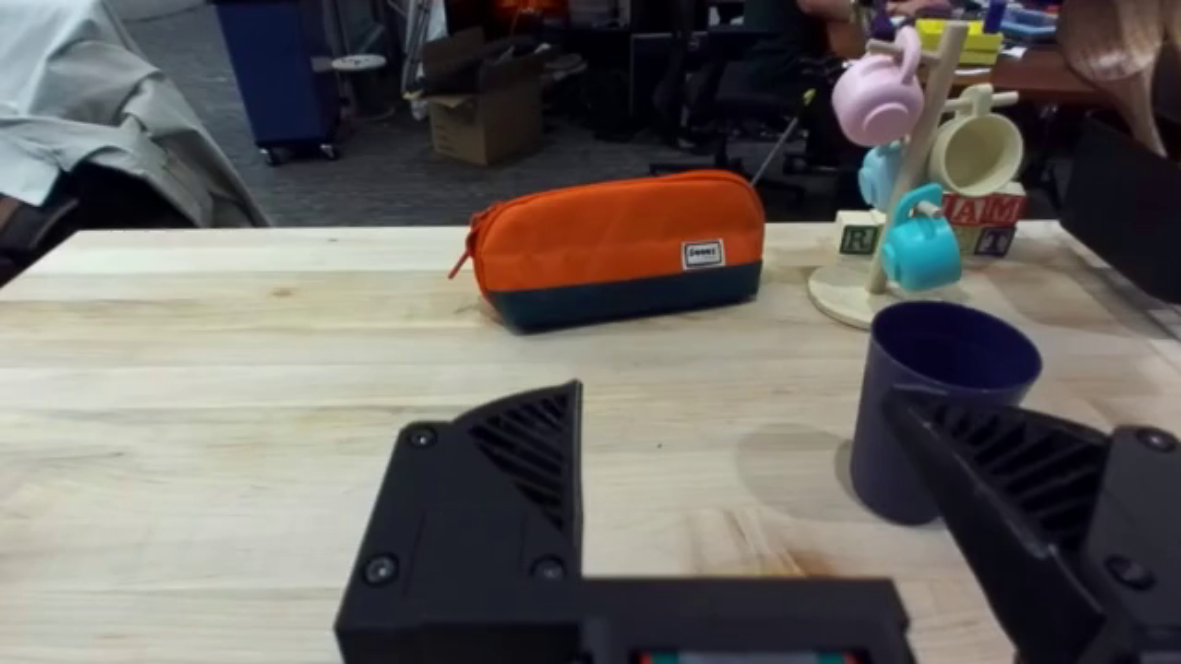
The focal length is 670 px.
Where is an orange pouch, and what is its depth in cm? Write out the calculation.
Pixel: (630, 248)
Edge pixels: (600, 183), (618, 318)
Size in the image = sqrt((618 - 600)^2 + (318 - 183)^2) = 136 px
Real size ≈ 10.5 cm
Distance = focal length * real size / size in the image = 670 * 10.5 / 136 = 51.7 cm
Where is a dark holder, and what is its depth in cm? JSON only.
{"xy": [1121, 218], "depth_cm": 51.2}
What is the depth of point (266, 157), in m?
3.56
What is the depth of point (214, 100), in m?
4.30
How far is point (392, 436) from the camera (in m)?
0.43
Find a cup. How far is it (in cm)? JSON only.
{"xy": [978, 150], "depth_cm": 47.3}
